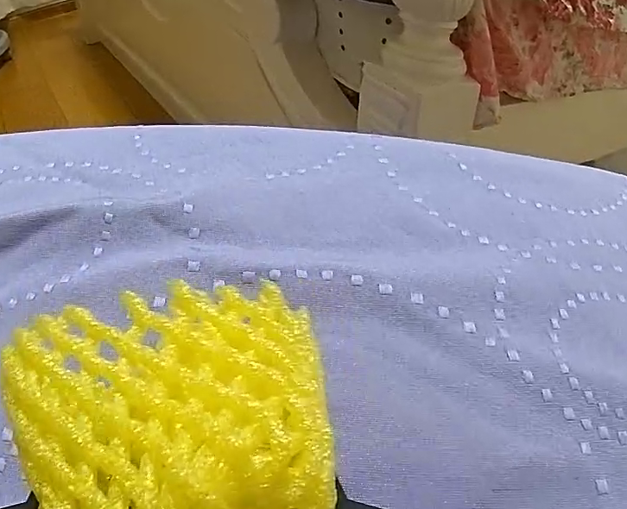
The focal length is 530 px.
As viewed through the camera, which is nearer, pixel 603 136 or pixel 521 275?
pixel 521 275

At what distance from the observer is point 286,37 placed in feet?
2.467

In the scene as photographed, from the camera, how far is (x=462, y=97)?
562mm

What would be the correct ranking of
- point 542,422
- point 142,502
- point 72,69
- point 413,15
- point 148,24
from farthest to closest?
point 72,69 → point 148,24 → point 413,15 → point 542,422 → point 142,502

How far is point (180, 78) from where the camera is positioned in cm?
126.1

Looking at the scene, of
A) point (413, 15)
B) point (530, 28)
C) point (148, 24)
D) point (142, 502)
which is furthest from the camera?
point (148, 24)

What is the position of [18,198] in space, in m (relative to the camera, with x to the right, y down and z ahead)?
(-0.119, -0.026, 0.195)

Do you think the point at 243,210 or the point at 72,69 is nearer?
the point at 243,210

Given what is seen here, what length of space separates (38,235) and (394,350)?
0.132 meters

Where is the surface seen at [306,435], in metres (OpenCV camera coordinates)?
(-0.001, 0.029, 0.083)

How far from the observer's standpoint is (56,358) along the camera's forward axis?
0.301ft

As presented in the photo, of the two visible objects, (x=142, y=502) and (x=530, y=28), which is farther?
(x=530, y=28)

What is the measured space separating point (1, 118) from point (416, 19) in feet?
4.949

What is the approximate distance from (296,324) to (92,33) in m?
2.216

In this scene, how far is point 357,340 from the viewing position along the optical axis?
15.3 cm

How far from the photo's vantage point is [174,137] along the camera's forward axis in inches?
9.05

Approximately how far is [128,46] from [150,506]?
71.40 inches

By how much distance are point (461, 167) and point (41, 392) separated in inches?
7.42

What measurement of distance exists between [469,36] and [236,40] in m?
0.501

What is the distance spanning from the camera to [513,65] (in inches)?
24.38

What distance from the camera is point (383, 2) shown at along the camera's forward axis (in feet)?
1.756

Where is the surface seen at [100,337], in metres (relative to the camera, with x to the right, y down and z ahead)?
(-0.041, 0.016, 0.096)

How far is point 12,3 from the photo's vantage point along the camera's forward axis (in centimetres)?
217.0
